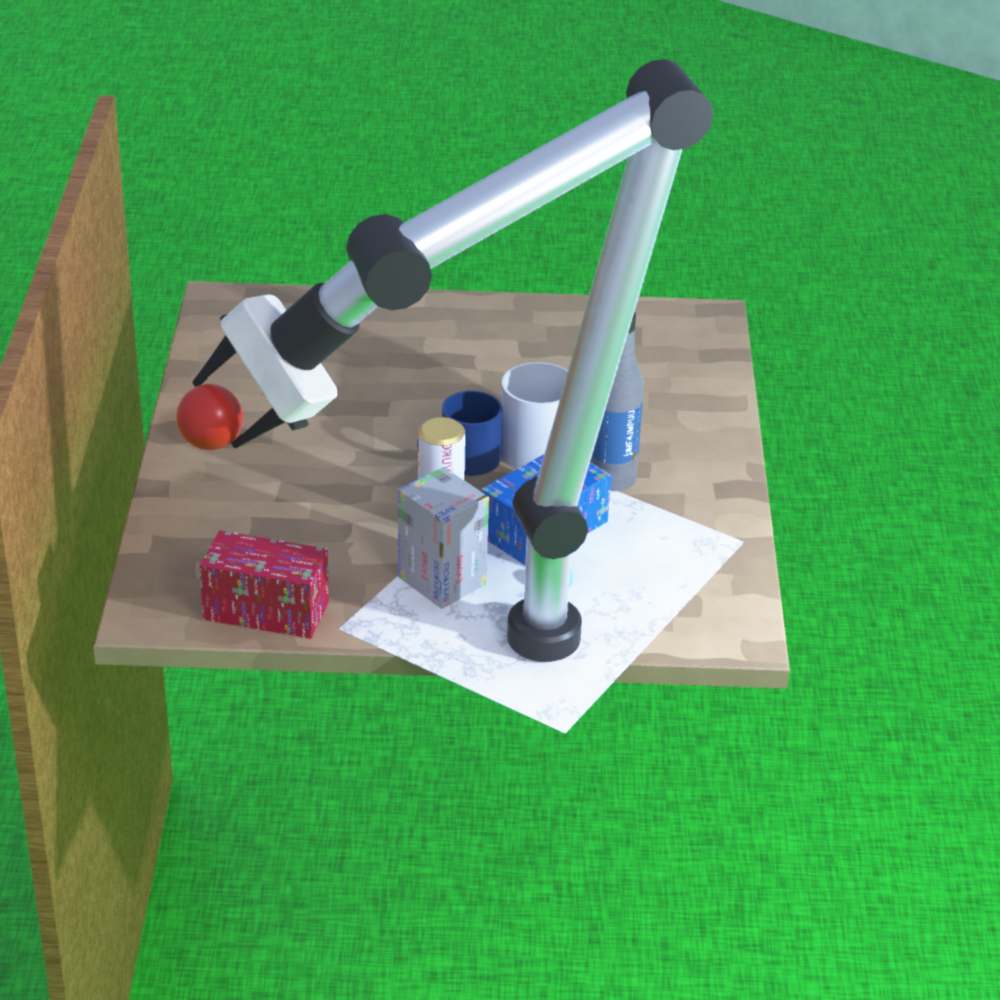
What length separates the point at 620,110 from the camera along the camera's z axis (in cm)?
207.5

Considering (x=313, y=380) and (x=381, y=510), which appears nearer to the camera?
(x=313, y=380)

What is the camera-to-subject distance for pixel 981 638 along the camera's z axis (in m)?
3.955

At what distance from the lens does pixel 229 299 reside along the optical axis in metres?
3.009

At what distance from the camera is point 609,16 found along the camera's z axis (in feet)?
19.569

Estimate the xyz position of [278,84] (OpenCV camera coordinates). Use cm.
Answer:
(-55.4, -103.9, 559.7)

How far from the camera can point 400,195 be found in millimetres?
5165

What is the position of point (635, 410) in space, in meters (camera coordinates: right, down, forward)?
(0.159, -0.105, 2.624)

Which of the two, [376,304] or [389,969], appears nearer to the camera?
[376,304]

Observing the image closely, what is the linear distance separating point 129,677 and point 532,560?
0.987 m

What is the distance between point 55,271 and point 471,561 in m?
0.582

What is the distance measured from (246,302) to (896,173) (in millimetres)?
3491

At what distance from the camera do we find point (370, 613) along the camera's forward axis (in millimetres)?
2492

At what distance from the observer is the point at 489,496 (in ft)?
8.401

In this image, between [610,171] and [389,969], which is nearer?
[389,969]

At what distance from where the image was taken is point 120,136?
535.7cm

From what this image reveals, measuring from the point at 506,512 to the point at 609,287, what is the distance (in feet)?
1.431
